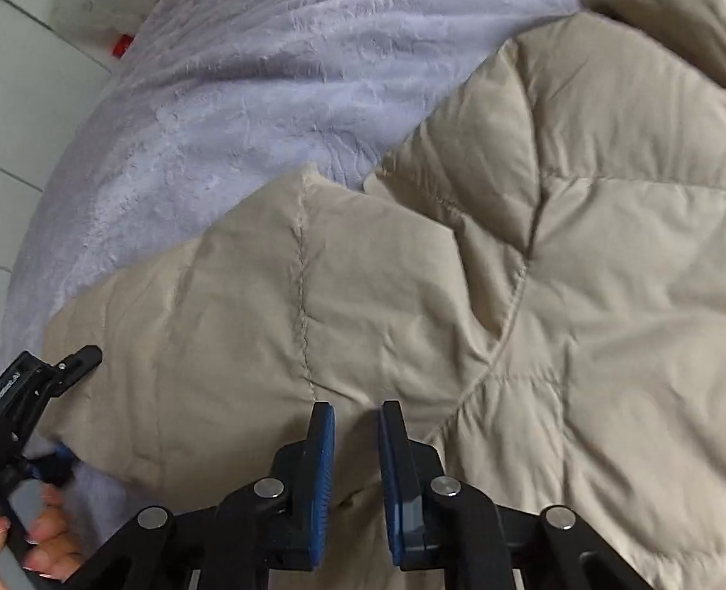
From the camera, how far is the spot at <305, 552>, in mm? 61 millimetres
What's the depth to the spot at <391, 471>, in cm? 8.4 centimetres
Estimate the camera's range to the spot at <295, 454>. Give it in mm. 91 millimetres
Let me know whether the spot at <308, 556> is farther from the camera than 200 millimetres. no
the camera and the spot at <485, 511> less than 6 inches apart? yes
